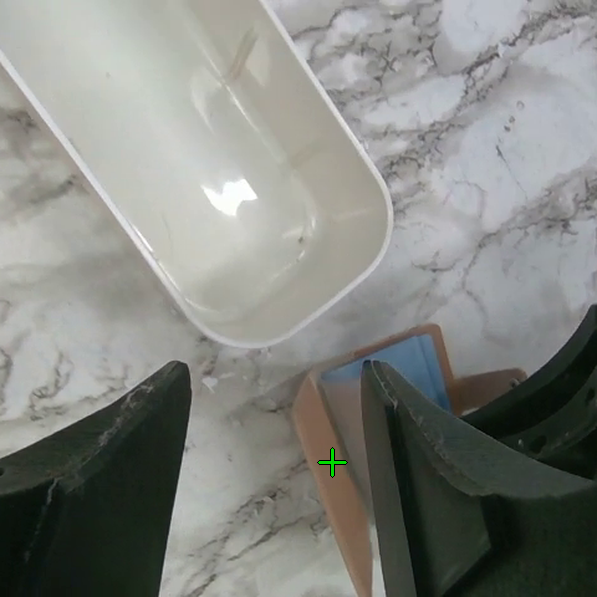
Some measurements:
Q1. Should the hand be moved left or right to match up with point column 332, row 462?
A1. Right.

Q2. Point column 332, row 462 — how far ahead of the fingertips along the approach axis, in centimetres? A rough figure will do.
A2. 5cm.

